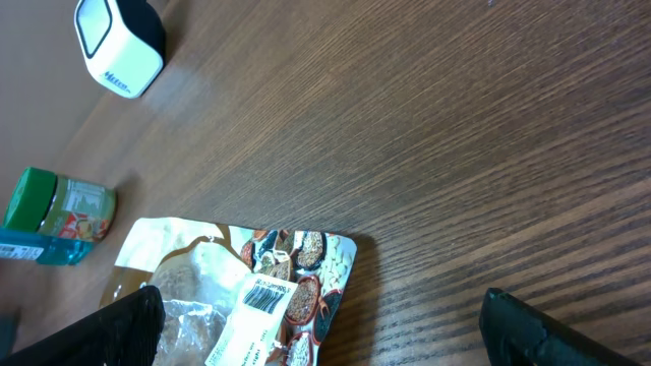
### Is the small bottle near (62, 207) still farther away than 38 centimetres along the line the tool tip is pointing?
Nope

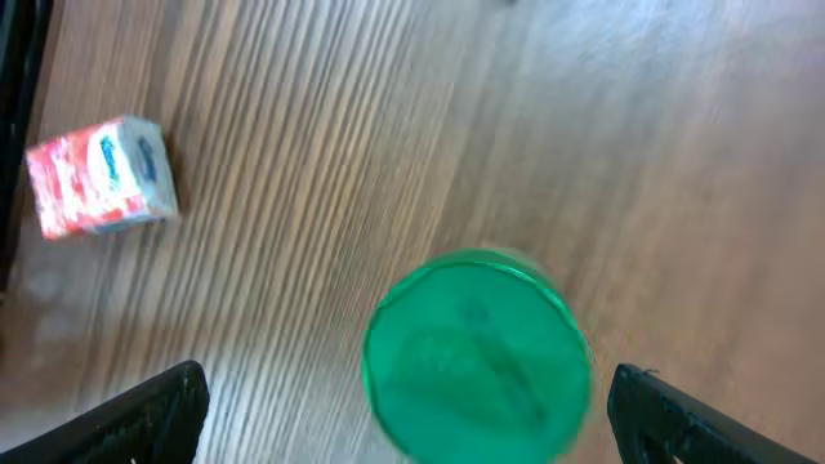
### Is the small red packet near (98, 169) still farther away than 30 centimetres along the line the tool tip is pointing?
Nope

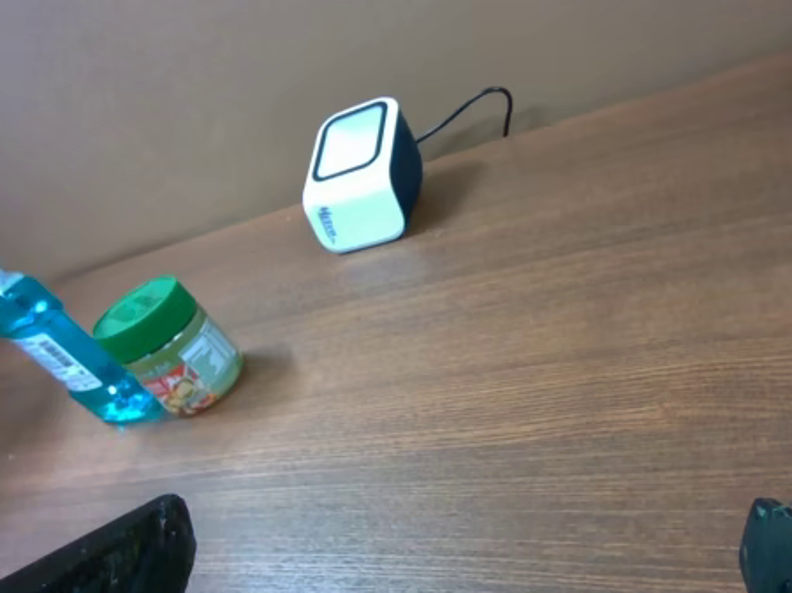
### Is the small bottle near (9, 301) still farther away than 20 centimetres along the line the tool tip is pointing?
Yep

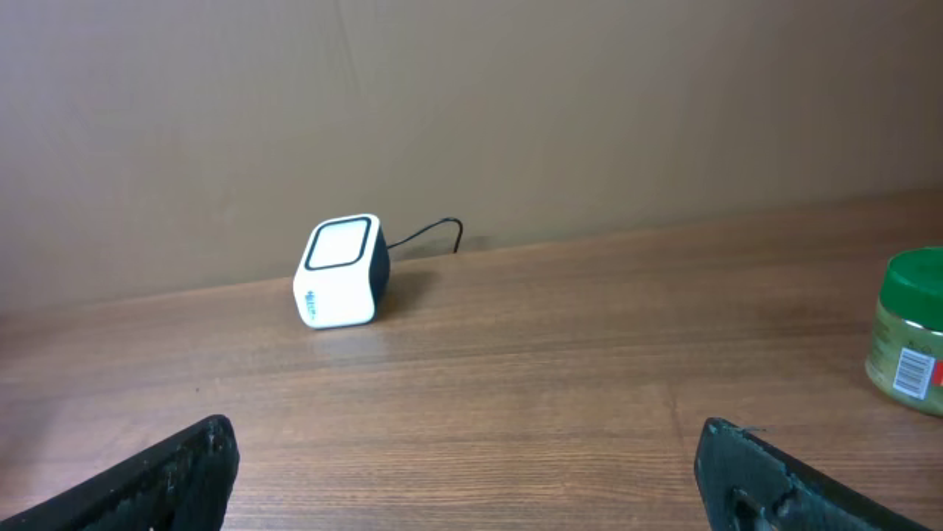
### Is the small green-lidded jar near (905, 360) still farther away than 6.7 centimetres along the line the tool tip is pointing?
Yep

